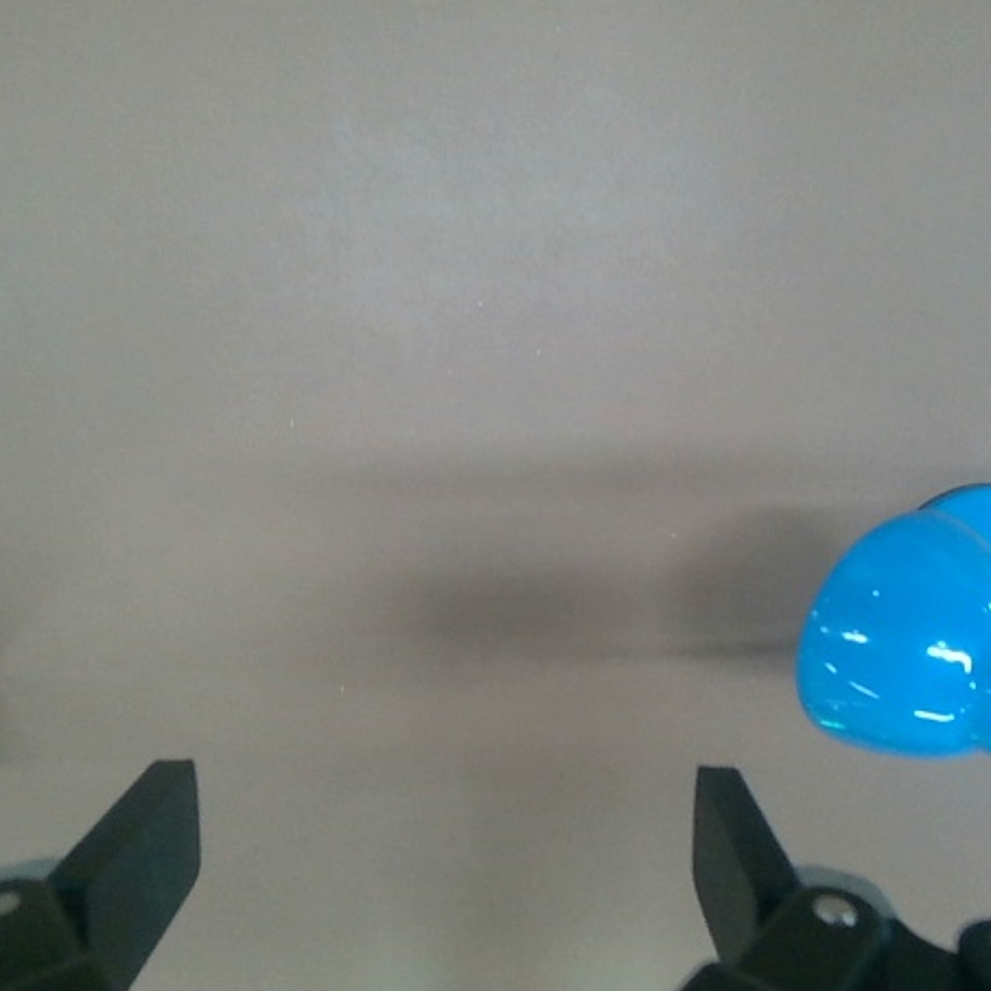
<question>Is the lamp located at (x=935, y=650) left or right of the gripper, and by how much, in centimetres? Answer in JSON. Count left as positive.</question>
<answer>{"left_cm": -18.6}</answer>
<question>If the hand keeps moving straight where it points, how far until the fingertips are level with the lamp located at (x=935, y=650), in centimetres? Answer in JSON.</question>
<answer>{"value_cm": 17.6}</answer>
